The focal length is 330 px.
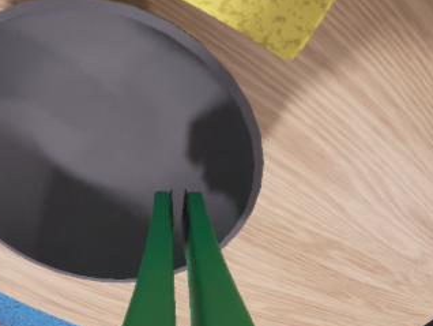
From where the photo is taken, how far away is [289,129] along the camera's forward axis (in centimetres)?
14.5

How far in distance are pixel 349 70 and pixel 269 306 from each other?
0.179m

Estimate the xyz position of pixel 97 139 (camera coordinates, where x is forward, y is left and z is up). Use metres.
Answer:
(0.134, 0.050, 0.009)

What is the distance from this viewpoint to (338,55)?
12.6 centimetres

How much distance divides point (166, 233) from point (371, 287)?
0.212 m

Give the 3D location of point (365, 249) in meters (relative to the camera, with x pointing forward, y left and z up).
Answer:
(0.206, -0.101, -0.058)

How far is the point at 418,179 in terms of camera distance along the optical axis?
174mm

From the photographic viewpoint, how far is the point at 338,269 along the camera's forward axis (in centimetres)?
21.6

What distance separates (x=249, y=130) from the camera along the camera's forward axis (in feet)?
0.321

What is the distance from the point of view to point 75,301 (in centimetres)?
22.1

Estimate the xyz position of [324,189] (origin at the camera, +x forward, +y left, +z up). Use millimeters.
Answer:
(168, -56, -14)

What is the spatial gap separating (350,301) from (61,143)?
0.248m

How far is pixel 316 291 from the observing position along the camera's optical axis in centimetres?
23.0

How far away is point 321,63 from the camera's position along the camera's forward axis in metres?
0.128

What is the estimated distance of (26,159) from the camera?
0.132 m
